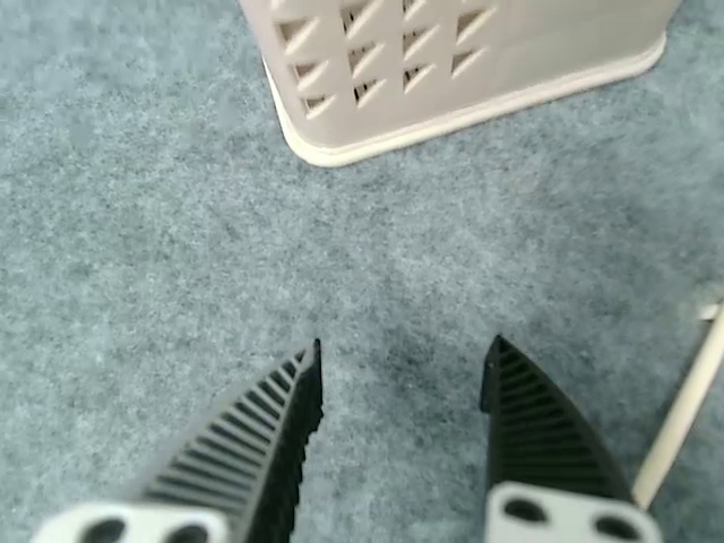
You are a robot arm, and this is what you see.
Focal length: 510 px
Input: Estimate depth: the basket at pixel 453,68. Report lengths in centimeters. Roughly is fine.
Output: About 15 cm from the camera.
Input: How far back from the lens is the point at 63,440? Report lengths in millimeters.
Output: I'd say 152 mm.
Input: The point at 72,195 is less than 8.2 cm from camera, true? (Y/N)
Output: N
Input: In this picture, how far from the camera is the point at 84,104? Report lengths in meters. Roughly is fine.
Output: 0.19 m.
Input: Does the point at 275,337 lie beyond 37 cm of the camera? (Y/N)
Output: N
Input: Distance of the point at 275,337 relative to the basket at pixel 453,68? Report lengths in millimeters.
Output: I'd say 97 mm.
